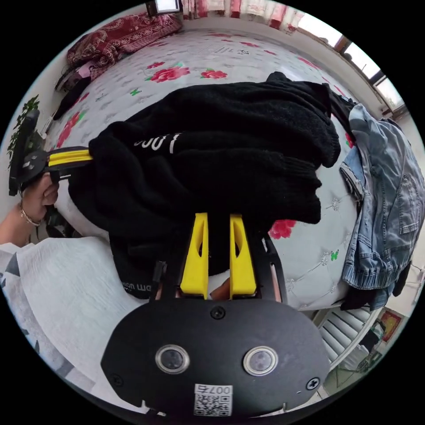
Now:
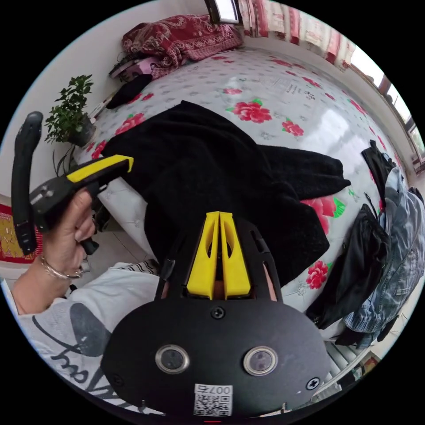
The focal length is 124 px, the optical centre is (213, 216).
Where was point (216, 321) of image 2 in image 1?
on the gripper
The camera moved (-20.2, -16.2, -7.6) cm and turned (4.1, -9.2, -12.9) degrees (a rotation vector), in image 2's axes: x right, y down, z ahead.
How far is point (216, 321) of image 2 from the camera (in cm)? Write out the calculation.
Same point in image 1: it moves with the camera, so can't triangulate
Depth: about 4.1 cm
